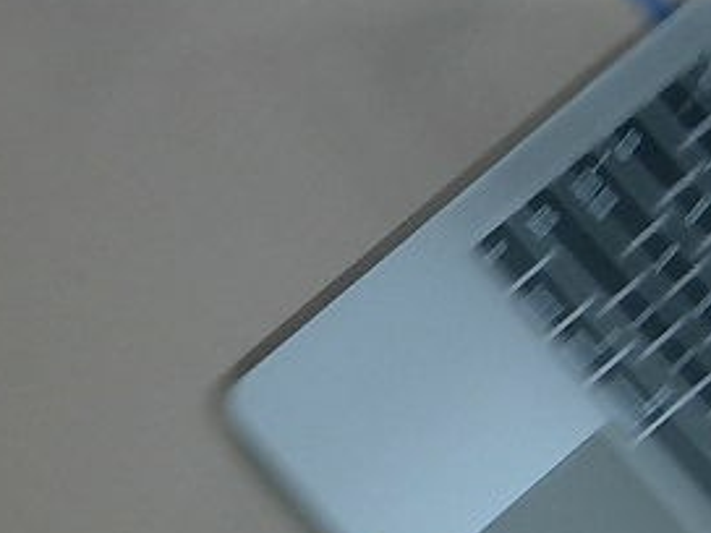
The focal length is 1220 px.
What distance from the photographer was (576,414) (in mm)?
391

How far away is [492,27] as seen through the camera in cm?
40.2

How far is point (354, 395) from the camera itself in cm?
38.5

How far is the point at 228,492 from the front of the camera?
1.256 ft

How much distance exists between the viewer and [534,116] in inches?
15.78

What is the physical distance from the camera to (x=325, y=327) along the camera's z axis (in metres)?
0.386

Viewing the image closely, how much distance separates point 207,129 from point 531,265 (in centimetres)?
11.3

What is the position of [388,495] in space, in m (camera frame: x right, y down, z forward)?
(0.010, 0.072, 0.385)

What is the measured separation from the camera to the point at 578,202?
1.298 ft

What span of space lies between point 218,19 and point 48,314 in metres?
0.110

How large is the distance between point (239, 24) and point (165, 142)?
4.5 centimetres

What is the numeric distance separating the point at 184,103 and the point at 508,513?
0.548 feet

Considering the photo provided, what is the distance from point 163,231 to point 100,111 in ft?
0.143

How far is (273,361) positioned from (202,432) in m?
0.032

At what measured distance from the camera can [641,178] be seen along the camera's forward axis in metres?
0.398

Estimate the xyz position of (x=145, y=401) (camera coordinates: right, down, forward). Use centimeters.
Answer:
(-6.7, 4.3, 38.2)

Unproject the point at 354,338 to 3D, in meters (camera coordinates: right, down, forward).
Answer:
(-0.001, 0.023, 0.386)

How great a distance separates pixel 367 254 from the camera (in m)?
0.393
